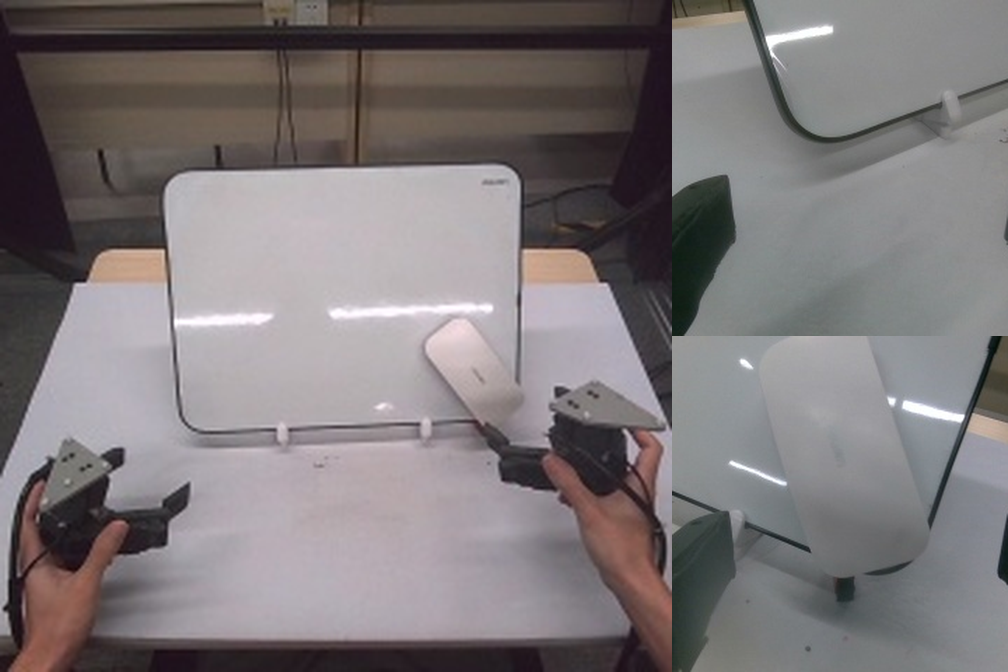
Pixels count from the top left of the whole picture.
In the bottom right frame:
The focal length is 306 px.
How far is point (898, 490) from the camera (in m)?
0.149
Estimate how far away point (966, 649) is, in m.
0.178
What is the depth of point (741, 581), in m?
0.195
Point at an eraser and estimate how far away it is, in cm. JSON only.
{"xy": [843, 455], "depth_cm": 15.5}
